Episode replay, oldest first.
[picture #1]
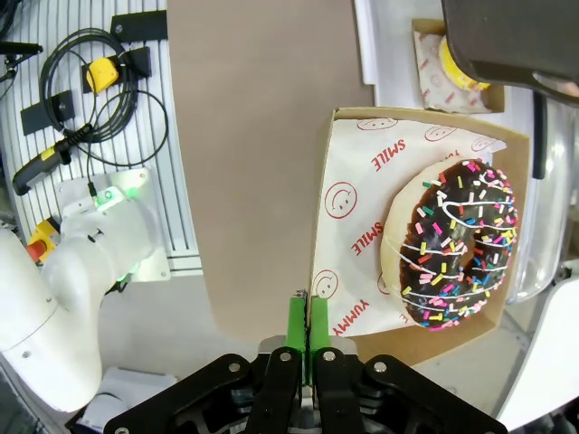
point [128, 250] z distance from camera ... 52.4 cm.
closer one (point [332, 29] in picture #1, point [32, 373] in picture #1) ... Point [32, 373] in picture #1.
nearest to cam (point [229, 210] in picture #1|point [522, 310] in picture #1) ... Point [229, 210] in picture #1.
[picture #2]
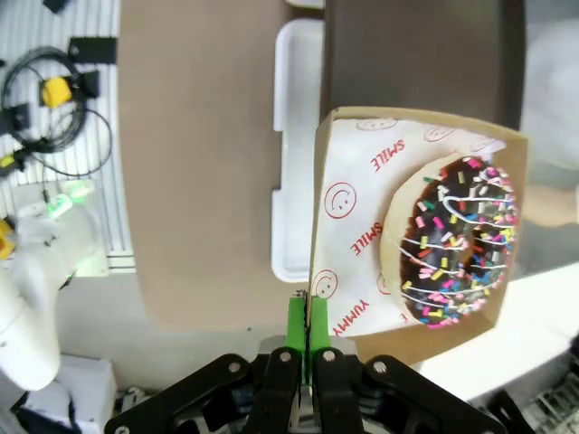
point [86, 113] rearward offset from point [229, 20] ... 12.3 cm.
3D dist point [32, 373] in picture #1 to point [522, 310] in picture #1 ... 221.8 cm.
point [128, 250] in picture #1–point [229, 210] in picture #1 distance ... 21.3 cm.
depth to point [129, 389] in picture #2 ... 185.3 cm.
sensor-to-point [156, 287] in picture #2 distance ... 58.9 cm.
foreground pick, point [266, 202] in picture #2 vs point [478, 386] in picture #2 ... Point [266, 202] in picture #2.
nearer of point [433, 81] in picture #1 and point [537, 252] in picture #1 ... Point [537, 252] in picture #1.
